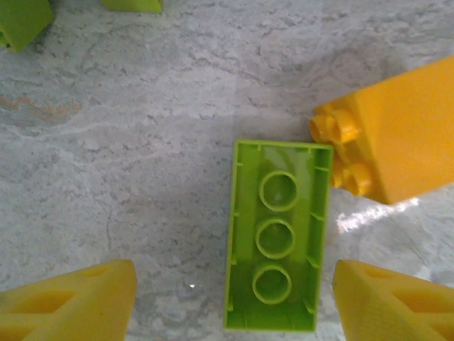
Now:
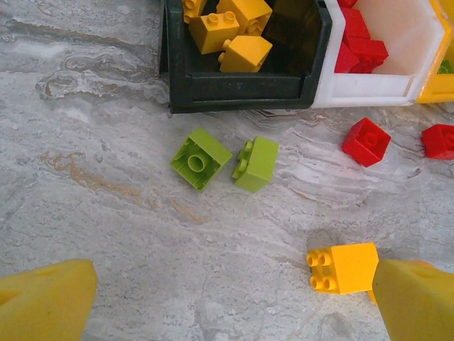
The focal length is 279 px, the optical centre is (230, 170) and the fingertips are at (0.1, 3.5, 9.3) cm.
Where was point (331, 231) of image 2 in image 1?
[367, 49]
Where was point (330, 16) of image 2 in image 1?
out of view
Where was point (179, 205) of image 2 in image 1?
[6, 97]
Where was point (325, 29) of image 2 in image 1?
out of view
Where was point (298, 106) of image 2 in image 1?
out of view
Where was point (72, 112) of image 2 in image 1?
out of view
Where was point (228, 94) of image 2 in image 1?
out of view
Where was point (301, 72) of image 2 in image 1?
out of view
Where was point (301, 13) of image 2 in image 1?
out of view
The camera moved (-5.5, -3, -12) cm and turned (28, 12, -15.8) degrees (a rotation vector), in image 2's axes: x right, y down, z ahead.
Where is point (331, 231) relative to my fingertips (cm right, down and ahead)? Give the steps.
Match in image 1: (367, 49)
Lens distortion: small
With the camera's turn undone = (367, 49) rotated by (-28, -12, 15.8) degrees = (301, 223)
Parallax in x = 301 - 331 = -30 px
Pixels from centre = 301 - 230 = 71 px
Depth = (focal length × move right - pixels from centre × move ahead) / parallax = (279 × (-5.5) - 71 × (-12)) / (-30) = (-1534.5 - (-852)) / (-30) = -682.5 / (-30) = 22.8 cm
Right of the camera = (x - centre x) × depth / focal length = (331 - 230) × 22.8 / 279 = 8.3 cm
Down from the camera = (y - centre y) × depth / focal length = (231 - 170) × 22.8 / 279 = 5.0 cm
From the fingertips = (right, down, depth) - fingertips = (8.3, 5.0, 22.8) - (0.1, 3.5, 9.3) = (8.2, 1.5, 13.5) cm
Between the fingers? no
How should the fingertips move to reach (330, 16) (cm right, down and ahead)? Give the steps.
Match in image 1: out of view, so can't triangulate
Depth ≈ 20.5 cm
Right of the camera ≈ 7.4 cm
Down from the camera ≈ -11.5 cm
From the fingertips = (right, down, depth) - fingertips = (7.4, -11.5, 20.5) - (0.1, 3.5, 9.3) = (7.3, -15.0, 11.2) cm
Between the fingers? no
